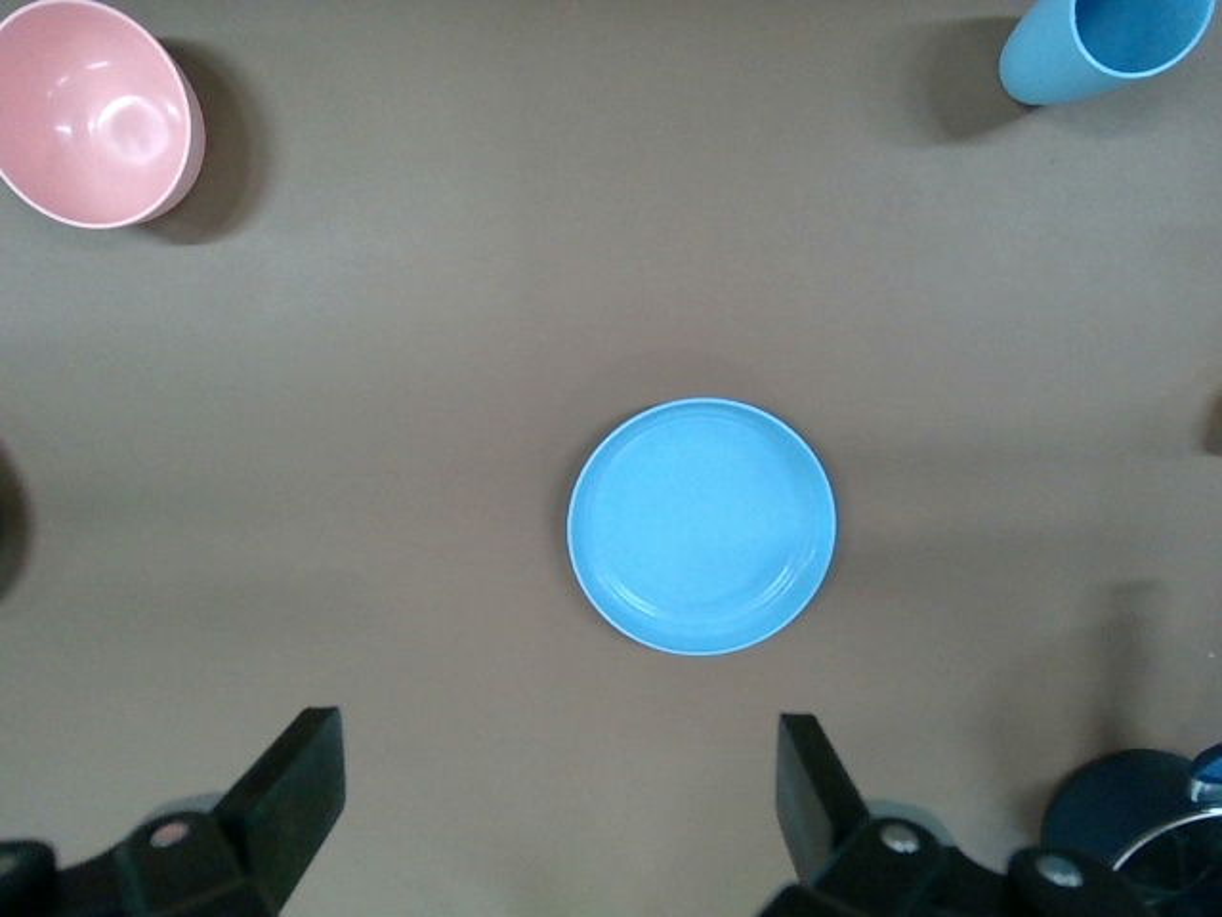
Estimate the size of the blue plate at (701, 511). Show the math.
Physical size: about 19.9 cm
Edges: (568, 527), (835, 527)
Apparent size = 835 - 568 = 267 px
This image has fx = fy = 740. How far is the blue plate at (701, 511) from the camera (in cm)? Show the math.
Depth = focal length * physical size / apparent size = 740 * 19.9 / 267 = 55.2 cm
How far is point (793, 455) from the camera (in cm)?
54.7
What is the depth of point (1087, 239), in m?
0.521
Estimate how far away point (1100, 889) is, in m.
0.093
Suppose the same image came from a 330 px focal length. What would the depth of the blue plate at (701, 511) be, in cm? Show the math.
Depth = focal length * physical size / apparent size = 330 * 19.9 / 267 = 24.6 cm
